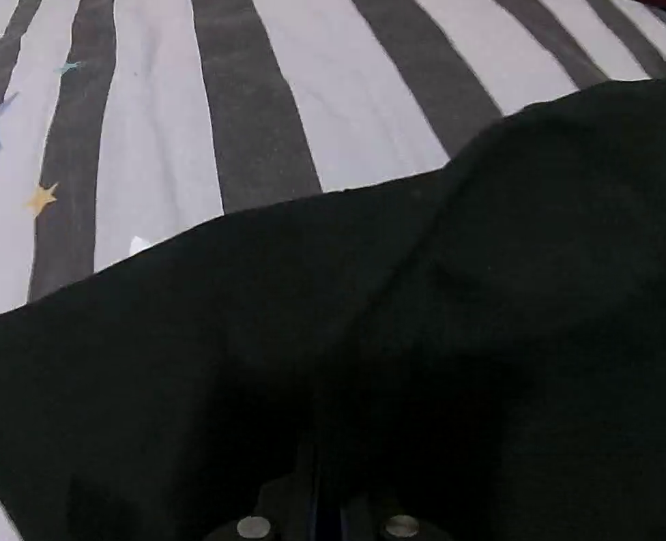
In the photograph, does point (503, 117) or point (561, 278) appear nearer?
point (561, 278)

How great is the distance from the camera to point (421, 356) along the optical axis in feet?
0.477

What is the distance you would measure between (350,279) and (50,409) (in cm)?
13.9

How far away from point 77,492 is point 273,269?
4.85 inches

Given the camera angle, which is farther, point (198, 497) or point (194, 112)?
point (194, 112)

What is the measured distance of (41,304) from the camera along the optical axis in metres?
0.156

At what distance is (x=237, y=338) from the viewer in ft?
0.488

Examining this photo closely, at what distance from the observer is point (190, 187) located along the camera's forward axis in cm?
17.3

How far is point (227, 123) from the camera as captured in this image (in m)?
0.187

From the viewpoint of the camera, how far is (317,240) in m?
0.163

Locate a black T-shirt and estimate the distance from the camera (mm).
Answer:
(543,364), 143 mm

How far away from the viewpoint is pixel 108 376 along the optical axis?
14.6 centimetres

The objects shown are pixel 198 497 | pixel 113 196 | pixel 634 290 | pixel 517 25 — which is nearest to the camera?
pixel 198 497

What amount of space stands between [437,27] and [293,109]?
11.0 cm

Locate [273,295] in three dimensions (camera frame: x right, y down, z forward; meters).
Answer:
(-0.022, 0.009, 0.155)

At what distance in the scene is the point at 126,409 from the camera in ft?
0.465

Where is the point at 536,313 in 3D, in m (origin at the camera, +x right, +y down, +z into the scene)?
(0.079, 0.014, 0.148)

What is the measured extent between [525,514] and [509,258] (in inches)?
3.87
